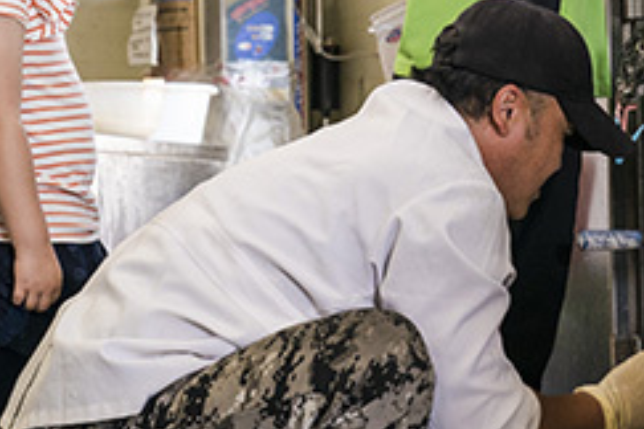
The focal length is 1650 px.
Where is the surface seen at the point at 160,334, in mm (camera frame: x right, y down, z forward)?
(-202, 151, 2120)

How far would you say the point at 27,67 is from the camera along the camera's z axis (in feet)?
8.97

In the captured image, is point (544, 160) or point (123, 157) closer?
point (544, 160)

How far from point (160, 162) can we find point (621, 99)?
9.47 ft

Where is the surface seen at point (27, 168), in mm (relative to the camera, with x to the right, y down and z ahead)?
(-458, -74, 2632)

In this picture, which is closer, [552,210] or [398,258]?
[398,258]

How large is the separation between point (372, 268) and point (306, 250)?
0.09 m

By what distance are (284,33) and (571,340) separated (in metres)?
4.44

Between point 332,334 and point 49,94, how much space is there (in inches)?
35.2

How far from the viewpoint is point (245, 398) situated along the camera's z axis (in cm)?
207

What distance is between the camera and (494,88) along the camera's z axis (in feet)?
7.07

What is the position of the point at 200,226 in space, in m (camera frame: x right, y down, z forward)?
(-0.15, 0.01, 2.13)

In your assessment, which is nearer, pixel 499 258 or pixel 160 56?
pixel 499 258

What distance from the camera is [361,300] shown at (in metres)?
2.13

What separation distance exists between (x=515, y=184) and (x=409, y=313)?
0.25 m

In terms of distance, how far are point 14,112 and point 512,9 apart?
88 cm

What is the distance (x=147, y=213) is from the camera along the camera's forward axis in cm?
551

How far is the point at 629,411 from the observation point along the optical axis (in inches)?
94.5

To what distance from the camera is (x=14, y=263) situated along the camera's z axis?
8.68 feet

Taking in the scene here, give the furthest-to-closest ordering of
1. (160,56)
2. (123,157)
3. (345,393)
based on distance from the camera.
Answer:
(160,56)
(123,157)
(345,393)

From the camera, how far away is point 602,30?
9.14ft

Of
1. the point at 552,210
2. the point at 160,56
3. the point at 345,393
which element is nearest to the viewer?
the point at 345,393

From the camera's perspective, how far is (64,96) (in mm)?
2789
